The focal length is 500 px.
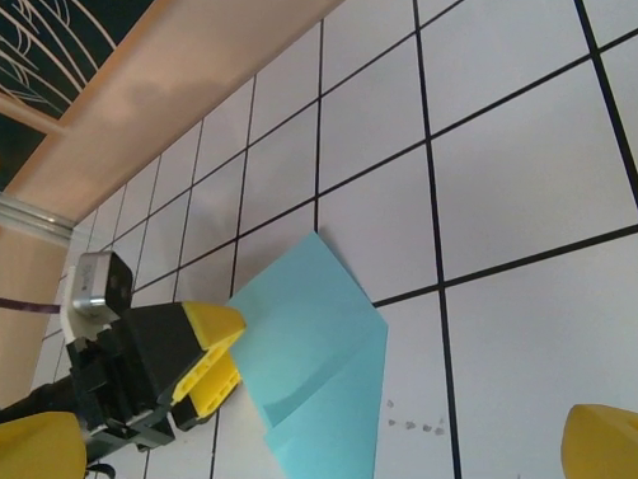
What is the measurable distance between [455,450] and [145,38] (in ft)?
1.689

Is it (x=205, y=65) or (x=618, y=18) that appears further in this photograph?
(x=205, y=65)

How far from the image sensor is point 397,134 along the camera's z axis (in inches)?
13.50

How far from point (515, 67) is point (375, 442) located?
22.5 cm

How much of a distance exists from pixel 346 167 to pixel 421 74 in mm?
82

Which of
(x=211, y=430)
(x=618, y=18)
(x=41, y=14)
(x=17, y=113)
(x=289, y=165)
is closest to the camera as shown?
(x=618, y=18)

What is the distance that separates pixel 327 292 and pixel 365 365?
5.9 centimetres

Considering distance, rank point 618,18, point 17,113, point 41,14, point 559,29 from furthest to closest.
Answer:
point 17,113 > point 41,14 > point 559,29 > point 618,18

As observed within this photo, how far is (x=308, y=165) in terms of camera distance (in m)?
0.406

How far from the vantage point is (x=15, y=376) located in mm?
791

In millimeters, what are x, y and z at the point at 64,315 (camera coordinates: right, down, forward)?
(-168, 50, 324)

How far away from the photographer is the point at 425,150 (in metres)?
0.319

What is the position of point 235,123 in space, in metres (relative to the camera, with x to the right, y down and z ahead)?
(-0.088, -0.122, 0.530)

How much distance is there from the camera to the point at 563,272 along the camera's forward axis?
229 mm

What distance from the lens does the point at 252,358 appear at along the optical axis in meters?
0.333

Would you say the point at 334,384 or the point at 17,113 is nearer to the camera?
the point at 334,384

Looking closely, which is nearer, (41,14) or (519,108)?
(519,108)

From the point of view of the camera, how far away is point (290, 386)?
1.023 ft

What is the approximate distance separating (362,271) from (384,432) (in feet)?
0.325

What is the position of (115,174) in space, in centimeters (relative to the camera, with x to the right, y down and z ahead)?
(-31.5, -10.0, 77.0)

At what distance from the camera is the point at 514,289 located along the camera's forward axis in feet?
0.797

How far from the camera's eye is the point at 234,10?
512 millimetres

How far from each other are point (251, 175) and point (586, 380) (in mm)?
335
